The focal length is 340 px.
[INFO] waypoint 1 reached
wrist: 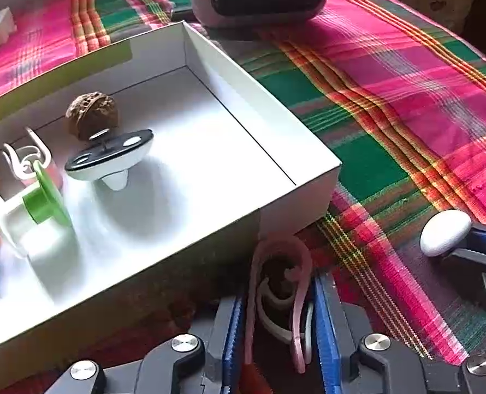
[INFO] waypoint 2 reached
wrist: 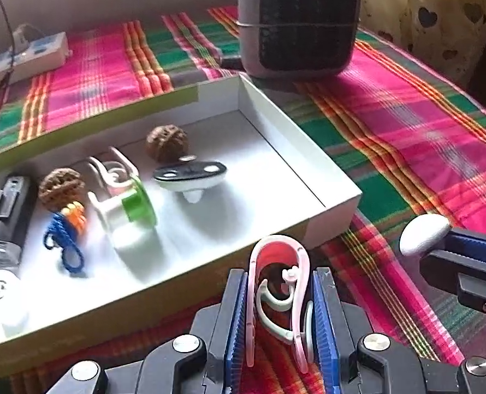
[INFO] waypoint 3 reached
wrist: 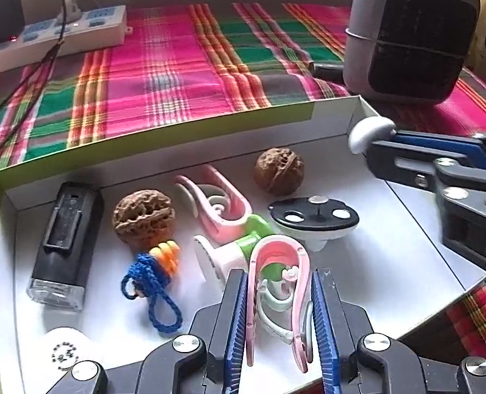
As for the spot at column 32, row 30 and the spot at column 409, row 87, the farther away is the spot at column 32, row 30.
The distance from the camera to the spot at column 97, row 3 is 16.4 inches.
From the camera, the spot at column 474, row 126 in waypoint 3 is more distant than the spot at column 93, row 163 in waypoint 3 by 3.9 inches.
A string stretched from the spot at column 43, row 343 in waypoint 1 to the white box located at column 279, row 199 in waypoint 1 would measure 3.7 inches.
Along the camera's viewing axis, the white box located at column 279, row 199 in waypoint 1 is 4.3 inches out.
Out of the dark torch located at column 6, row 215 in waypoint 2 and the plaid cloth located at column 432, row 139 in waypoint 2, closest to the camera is the dark torch.
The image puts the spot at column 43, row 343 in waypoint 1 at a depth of 3.5 inches.
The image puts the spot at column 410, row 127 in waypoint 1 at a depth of 7.2 inches.
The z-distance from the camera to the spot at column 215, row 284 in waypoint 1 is 5.0 inches.
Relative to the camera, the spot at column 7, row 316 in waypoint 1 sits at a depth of 4.5 inches.
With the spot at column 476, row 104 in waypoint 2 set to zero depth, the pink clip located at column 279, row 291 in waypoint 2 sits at -7.9 inches.
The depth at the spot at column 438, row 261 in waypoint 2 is 4.7 inches.
